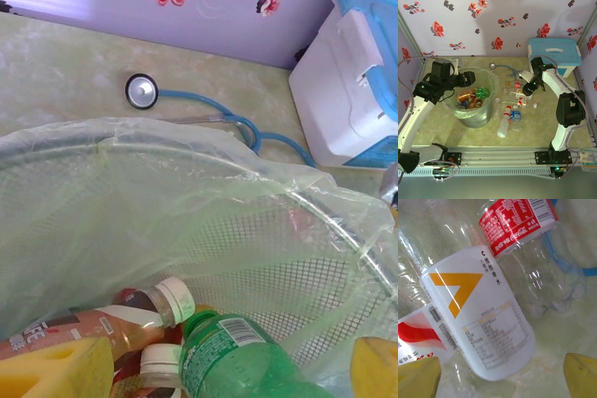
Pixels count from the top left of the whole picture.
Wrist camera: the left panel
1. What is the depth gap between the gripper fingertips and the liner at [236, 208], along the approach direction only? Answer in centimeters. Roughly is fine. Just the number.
8
